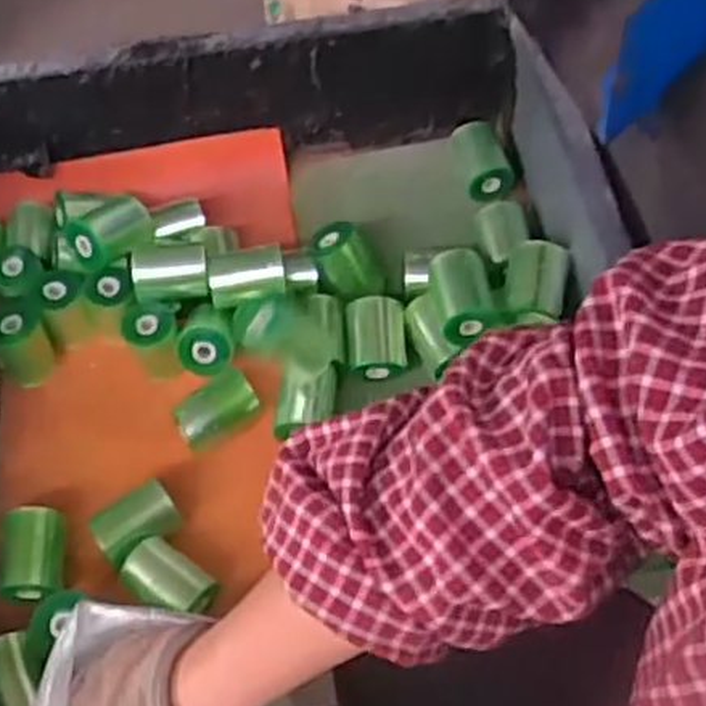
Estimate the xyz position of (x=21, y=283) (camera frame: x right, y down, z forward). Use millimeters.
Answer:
(-391, -82, 1087)

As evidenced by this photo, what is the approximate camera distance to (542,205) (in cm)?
109.1

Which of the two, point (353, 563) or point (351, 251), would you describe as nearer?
point (353, 563)

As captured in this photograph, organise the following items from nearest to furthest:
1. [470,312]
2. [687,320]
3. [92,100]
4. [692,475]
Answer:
[692,475] → [687,320] → [470,312] → [92,100]

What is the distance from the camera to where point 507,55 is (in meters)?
1.16

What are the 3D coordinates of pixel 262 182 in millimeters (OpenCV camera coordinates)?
(-120, -227, 1242)

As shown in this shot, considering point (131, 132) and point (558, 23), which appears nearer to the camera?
point (558, 23)

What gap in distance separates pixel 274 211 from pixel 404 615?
0.95 m

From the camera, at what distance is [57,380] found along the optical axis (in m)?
1.08

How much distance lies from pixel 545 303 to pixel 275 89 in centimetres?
42.9

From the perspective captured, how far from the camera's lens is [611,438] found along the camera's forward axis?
0.32m

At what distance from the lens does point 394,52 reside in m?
1.14

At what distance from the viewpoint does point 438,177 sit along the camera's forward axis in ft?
4.03

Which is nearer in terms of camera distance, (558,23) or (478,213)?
(558,23)

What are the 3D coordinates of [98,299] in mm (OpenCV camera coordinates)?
(-297, -62, 1080)

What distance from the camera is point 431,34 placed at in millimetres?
1126

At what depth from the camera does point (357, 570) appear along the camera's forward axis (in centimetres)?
36.3

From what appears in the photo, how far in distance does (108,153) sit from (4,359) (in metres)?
0.31

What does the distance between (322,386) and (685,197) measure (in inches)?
16.08

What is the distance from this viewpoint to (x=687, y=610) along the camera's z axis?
0.965 ft

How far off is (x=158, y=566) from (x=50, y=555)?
0.11 m

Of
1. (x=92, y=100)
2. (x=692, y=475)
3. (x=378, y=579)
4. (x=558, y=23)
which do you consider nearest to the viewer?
(x=692, y=475)

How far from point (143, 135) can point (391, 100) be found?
318 millimetres
